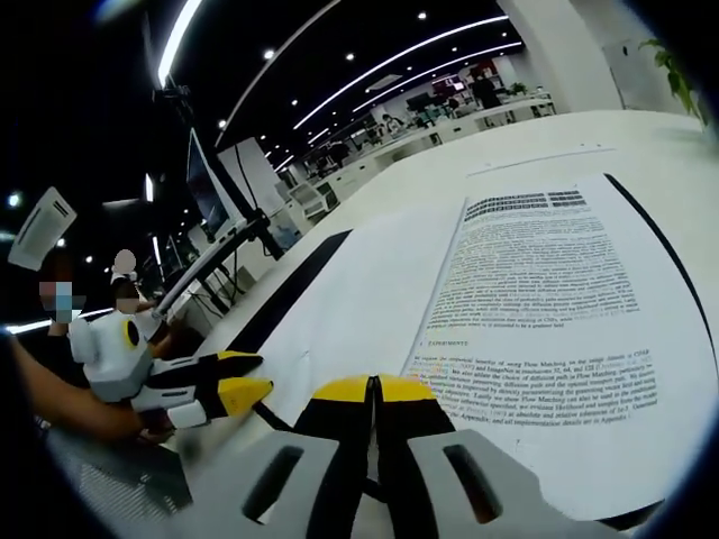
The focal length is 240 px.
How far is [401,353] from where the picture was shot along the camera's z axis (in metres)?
0.134

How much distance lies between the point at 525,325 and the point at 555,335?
0.060 feet

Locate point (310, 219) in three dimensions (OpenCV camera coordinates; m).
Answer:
(-0.847, -0.810, 3.320)

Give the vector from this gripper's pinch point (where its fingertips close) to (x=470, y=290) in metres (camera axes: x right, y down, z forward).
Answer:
(0.061, -0.052, 0.018)

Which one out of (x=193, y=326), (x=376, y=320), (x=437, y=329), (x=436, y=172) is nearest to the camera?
(x=437, y=329)

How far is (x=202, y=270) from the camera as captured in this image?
1.269 feet

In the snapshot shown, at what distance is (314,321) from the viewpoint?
0.735 ft

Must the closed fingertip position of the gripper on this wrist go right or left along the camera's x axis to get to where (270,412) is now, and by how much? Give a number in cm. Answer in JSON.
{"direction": "left", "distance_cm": 8.1}

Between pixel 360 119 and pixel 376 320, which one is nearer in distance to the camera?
pixel 376 320

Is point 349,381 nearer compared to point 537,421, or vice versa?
point 537,421

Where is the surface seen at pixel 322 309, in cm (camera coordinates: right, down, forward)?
(-4.6, 3.4, 23.4)

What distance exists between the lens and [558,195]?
16.3cm

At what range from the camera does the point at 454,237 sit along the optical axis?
0.206 meters

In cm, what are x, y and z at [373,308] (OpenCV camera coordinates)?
(0.4, 2.6, 18.8)

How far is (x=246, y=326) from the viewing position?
1.062ft

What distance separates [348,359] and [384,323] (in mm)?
36

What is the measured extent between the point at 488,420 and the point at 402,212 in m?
0.307

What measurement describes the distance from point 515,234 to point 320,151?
5752mm

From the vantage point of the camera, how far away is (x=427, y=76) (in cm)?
455.3

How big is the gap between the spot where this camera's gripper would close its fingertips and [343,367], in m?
0.031

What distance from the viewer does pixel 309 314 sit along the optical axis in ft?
0.790

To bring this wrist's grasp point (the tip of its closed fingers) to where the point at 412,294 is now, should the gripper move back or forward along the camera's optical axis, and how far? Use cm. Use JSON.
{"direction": "forward", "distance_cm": 4.8}

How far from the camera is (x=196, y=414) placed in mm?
119

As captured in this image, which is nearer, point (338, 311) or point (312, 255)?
point (338, 311)

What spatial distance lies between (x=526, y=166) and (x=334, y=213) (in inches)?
20.24

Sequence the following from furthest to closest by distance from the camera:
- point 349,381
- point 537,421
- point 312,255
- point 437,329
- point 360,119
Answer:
point 360,119
point 312,255
point 437,329
point 349,381
point 537,421

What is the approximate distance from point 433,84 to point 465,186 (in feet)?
16.291
